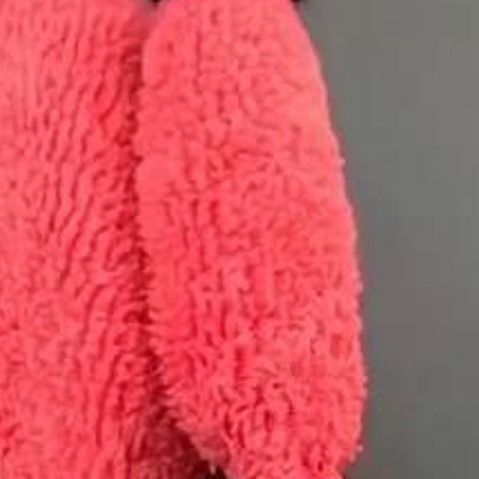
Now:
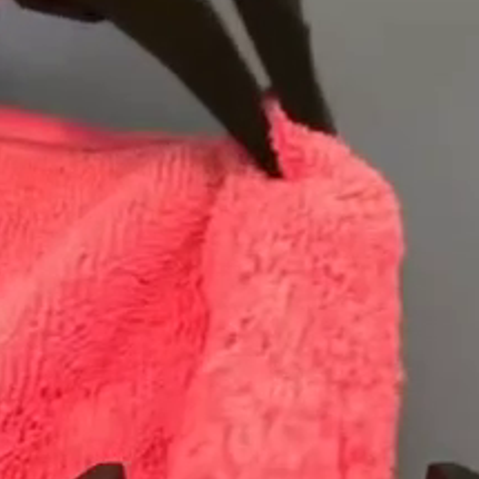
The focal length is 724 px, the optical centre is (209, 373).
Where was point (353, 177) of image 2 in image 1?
moved
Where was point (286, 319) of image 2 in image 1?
moved
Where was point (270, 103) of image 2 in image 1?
out of view
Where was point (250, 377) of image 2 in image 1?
moved
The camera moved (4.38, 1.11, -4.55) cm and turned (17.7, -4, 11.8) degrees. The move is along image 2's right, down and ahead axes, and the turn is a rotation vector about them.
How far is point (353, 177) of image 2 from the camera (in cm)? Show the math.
In image 1: it moved, so can't triangulate
Depth ≈ 15.7 cm
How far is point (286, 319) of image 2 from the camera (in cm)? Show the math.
In image 1: it moved, so can't triangulate
Depth ≈ 13.7 cm
